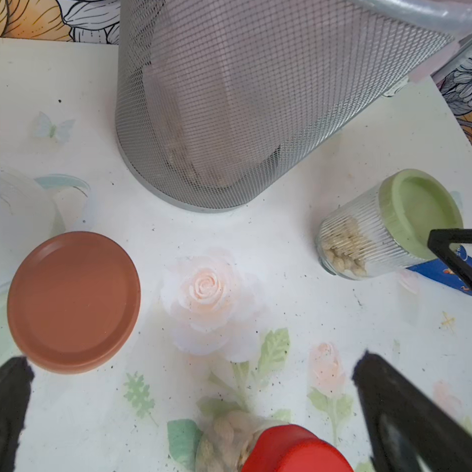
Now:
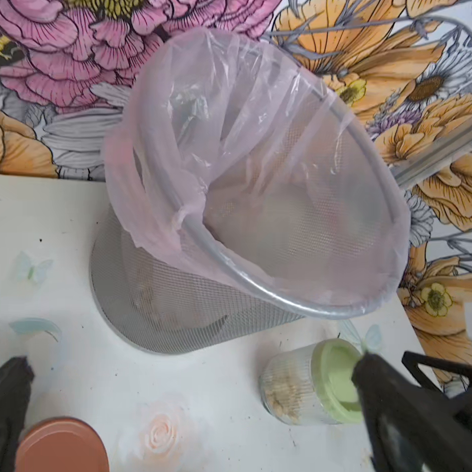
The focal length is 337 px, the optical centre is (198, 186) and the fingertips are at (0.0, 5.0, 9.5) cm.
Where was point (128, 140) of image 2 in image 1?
out of view
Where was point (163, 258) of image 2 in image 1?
out of view
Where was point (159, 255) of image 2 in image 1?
out of view
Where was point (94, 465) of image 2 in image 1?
[122, 273]
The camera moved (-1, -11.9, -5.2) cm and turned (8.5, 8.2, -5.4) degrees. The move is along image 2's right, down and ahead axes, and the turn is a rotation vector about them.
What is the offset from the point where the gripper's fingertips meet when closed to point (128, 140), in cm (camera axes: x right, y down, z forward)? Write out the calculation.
Same point in image 1: out of view, so can't triangulate
Depth by eye ≈ 25.0 cm
Right of the camera ≈ -5.2 cm
Down from the camera ≈ -3.2 cm
Offset = (right, down, depth) − fingertips = (-5.2, -3.2, 25.0) − (0.0, 5.0, 9.5) = (-5.2, -8.2, 15.5) cm
Would closing now pinch that exact spot? no
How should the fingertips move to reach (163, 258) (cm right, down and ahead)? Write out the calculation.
Same point in image 1: out of view, so can't triangulate
Depth by eye ≈ 23.2 cm
Right of the camera ≈ -2.5 cm
Down from the camera ≈ 4.6 cm
Offset = (right, down, depth) − fingertips = (-2.5, 4.6, 23.2) − (0.0, 5.0, 9.5) = (-2.5, -0.4, 13.7) cm
Would closing now pinch that exact spot? no
